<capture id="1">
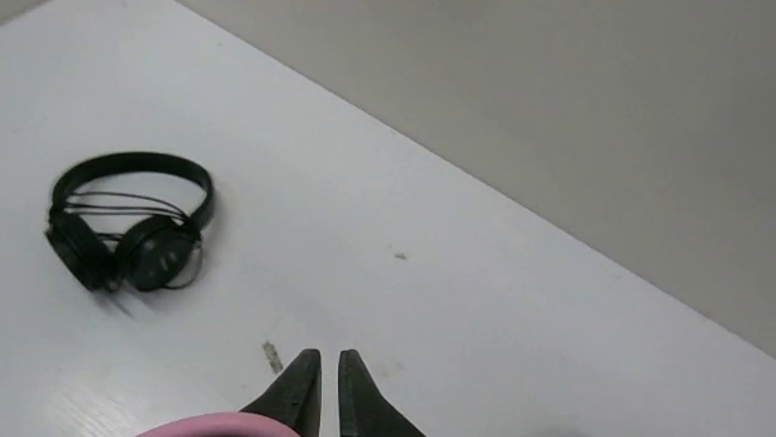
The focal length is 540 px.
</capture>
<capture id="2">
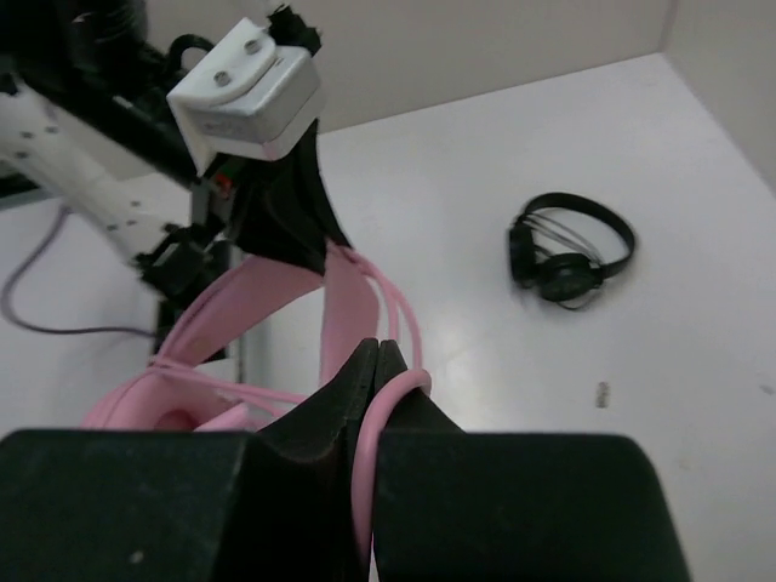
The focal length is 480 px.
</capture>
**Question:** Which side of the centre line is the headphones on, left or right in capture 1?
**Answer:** Left

